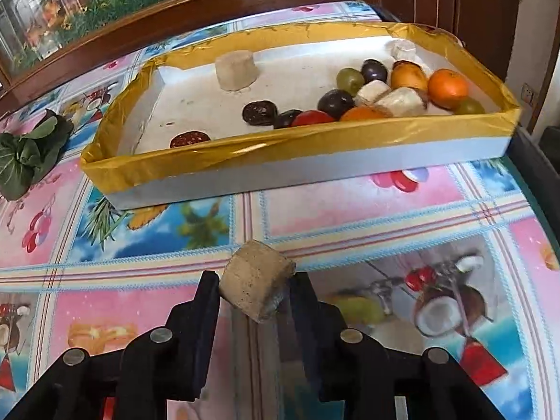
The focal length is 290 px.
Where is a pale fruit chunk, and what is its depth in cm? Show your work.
Pixel: (255, 275)
Edge pixels: (238, 308), (274, 250)
Apparent size = √((274 − 238)² + (308 − 250)²) = 68 px
True size ≈ 2.9 cm
Distance = focal length × true size ÷ apparent size = 290 × 2.9 ÷ 68 = 12.4 cm
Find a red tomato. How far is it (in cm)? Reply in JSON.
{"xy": [308, 115], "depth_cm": 17.7}
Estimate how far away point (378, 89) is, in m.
0.18
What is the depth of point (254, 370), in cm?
11.8
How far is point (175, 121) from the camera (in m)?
0.25
